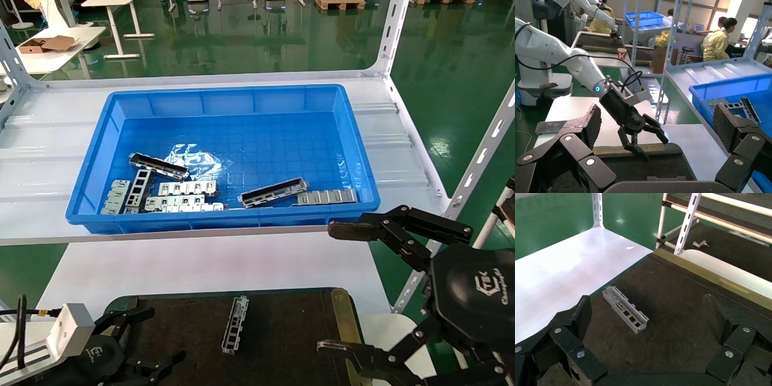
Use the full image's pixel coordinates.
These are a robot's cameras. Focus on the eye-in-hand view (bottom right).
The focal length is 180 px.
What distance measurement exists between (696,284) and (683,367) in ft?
0.75

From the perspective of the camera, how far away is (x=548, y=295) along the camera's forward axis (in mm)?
517

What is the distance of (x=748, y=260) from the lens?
1.39 metres

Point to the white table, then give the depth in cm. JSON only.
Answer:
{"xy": [538, 282], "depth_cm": 54.3}

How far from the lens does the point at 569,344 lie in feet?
0.30

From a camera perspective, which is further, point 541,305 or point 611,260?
point 611,260

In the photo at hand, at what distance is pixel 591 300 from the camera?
40.5cm

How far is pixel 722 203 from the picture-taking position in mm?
996

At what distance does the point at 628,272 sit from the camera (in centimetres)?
47.8

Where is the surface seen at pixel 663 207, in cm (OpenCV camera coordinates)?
(12.9, -52.3, 112.6)

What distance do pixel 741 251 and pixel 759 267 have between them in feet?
0.63

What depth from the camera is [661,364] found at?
32.2 cm

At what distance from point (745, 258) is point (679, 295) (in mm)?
1213

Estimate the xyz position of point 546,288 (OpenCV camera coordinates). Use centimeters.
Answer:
(-30.4, -0.3, 53.3)

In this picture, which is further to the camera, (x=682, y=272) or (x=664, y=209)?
(x=664, y=209)

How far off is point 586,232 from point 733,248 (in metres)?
1.21

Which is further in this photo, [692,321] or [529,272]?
[529,272]

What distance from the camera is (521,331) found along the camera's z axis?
0.42 m
